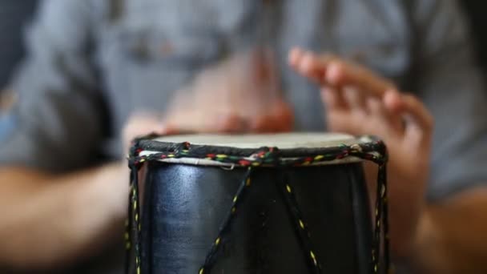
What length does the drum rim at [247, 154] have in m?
About 0.179 m.
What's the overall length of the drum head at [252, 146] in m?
That's around 0.176 m.
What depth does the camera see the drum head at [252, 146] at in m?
About 0.681 m from the camera.
